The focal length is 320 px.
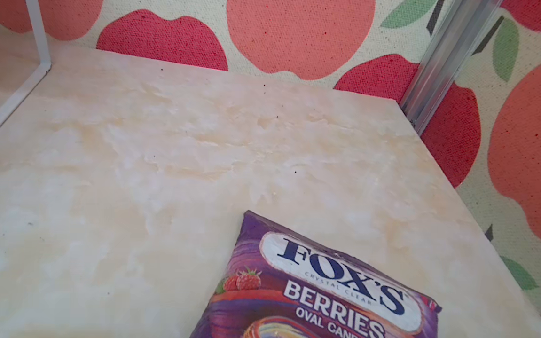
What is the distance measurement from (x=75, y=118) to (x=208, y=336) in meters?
0.240

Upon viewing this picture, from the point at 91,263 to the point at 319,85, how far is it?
1.271 ft

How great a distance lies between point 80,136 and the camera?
0.264 m

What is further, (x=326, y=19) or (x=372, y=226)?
(x=326, y=19)

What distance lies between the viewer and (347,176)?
0.317m

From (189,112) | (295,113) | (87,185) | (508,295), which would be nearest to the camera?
(87,185)

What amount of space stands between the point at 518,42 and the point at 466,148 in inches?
4.41

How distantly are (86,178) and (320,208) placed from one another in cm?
19.2

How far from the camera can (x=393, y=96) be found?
504 mm

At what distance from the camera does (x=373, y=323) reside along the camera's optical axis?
172 millimetres

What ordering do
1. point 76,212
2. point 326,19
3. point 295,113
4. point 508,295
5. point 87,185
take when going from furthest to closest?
point 326,19 → point 295,113 → point 508,295 → point 87,185 → point 76,212

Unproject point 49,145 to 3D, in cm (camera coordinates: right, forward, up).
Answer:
(-18.9, 24.6, 2.0)

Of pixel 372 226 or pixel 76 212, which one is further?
pixel 372 226

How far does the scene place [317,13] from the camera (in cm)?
42.5

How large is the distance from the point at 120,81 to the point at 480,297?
1.250 feet

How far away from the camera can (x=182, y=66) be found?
404 millimetres

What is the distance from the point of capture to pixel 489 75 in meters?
0.409

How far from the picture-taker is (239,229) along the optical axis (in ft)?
0.769

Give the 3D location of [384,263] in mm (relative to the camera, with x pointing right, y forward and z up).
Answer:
(82, 247, -66)

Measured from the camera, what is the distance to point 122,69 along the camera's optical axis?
0.367 m

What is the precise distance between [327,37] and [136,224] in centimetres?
34.7

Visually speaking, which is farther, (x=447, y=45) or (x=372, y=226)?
(x=447, y=45)

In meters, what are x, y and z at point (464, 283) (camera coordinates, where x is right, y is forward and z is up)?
(0.140, 0.252, -0.080)
